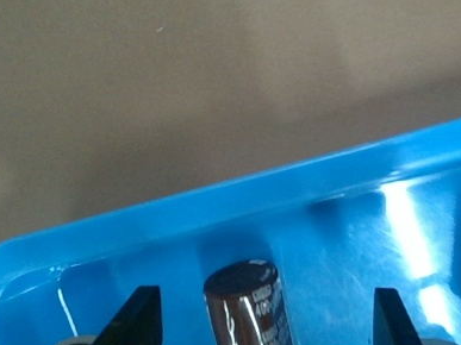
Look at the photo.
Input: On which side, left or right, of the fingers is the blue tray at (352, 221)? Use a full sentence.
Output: To grasp the blue tray, the jaws have to slide right.
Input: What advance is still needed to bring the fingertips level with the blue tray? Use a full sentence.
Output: Projected onto the approach axis, the distance from the fingertips to the blue tray comes to 2.9 cm.
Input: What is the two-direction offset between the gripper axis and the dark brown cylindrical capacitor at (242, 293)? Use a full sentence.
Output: You point straight at the dark brown cylindrical capacitor at (242, 293) after moving 0.9 cm left and 0.9 cm up.
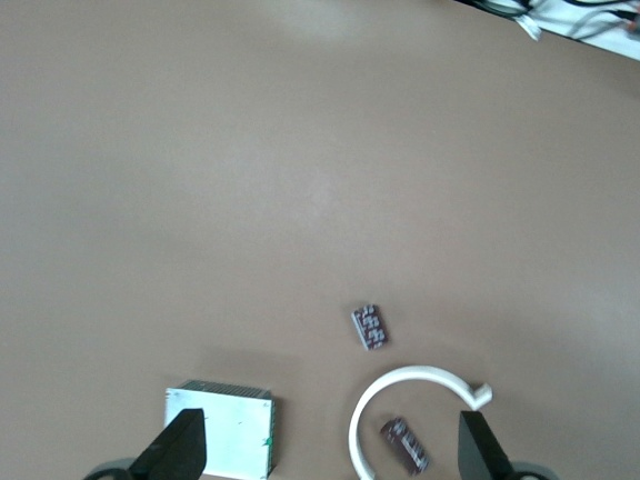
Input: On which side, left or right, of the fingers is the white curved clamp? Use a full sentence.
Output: To grasp the white curved clamp, the jaws have to slide right.
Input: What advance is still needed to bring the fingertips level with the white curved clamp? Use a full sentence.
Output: Projected onto the approach axis, the distance from the fingertips to the white curved clamp comes to 31.2 cm.
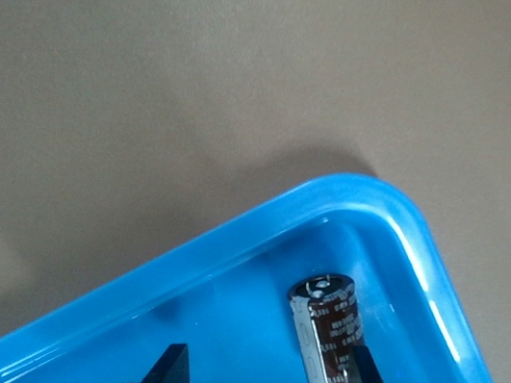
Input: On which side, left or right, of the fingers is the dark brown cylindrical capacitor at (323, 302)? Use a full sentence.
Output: To grasp the dark brown cylindrical capacitor, the jaws have to slide right.
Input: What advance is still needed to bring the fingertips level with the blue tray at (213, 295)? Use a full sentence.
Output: Projected onto the approach axis, the distance from the fingertips to the blue tray comes to 1.7 cm.
